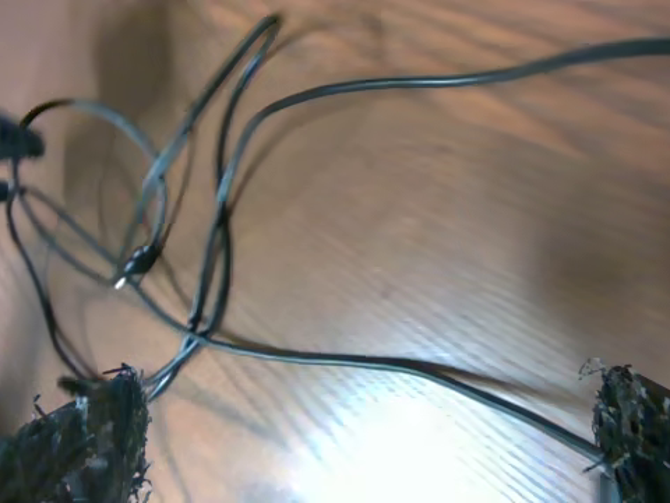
What's the spatial distance between the surface at (x=355, y=361) and the surface at (x=173, y=358)?
A) 19 cm
B) 9 cm
C) 13 cm
C) 13 cm

Does the camera see the surface at (x=566, y=27) at a greater distance than the surface at (x=56, y=48)?
A) No
B) Yes
A) No

How far are the surface at (x=566, y=27) and the surface at (x=18, y=266) from each other?
A) 92 cm
B) 45 cm
B) 45 cm

Depth reading at the surface at (x=173, y=358)?
A) 11 cm
B) 28 cm
C) 18 cm
B) 28 cm

